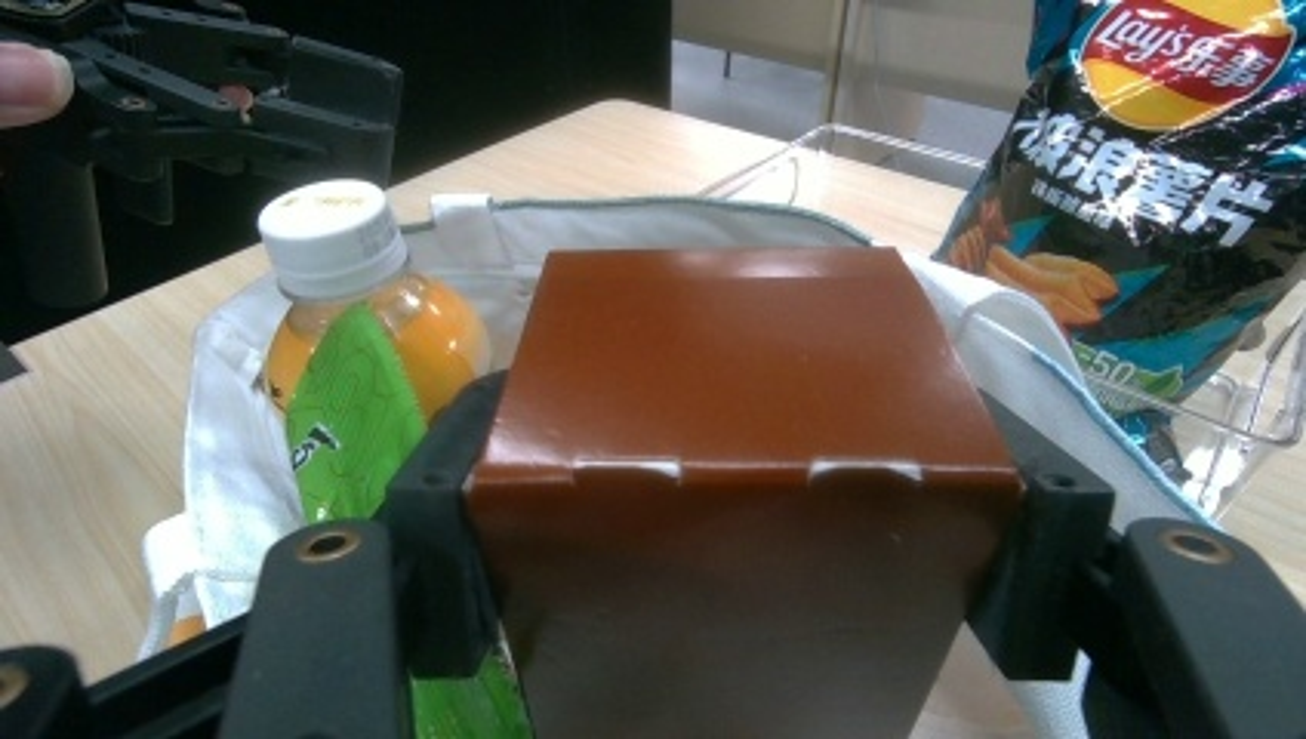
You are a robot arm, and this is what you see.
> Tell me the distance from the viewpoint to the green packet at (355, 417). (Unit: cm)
14.2 centimetres
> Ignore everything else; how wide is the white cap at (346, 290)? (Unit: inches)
1.1 inches
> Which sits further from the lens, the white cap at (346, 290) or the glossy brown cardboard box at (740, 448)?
the white cap
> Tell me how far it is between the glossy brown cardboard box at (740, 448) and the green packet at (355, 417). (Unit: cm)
10.2 centimetres
